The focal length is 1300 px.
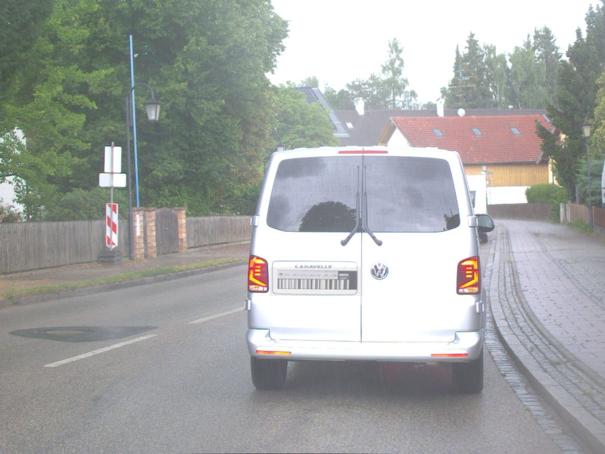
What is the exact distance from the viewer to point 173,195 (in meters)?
40.4

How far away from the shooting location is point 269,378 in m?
9.55

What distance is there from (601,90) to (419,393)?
160 ft

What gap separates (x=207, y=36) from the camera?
40.3m

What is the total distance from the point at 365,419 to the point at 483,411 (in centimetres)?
88

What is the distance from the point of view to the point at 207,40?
40.2 m

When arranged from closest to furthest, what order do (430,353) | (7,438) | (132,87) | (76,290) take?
(7,438)
(430,353)
(76,290)
(132,87)

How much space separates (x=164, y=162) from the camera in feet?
129

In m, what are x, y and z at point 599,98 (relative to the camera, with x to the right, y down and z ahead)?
(12.66, -5.41, 55.45)

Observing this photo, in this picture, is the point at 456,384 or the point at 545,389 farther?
the point at 545,389

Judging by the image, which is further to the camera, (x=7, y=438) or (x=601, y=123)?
(x=601, y=123)

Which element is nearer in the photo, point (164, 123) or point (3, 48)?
point (3, 48)

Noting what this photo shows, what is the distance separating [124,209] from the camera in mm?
31890

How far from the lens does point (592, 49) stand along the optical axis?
55627 millimetres

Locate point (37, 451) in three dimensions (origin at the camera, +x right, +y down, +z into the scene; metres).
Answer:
(-1.66, 1.39, 8.08)

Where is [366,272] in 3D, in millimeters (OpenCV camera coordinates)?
(473, 329, 9540)

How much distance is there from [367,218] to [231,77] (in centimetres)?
3301

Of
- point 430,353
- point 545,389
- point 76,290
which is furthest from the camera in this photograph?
point 76,290

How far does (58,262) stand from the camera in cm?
2782

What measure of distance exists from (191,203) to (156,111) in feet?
13.8

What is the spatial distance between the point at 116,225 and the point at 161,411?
74.2ft

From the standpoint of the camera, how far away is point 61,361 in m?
12.5

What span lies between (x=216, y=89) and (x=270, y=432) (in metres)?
31.8
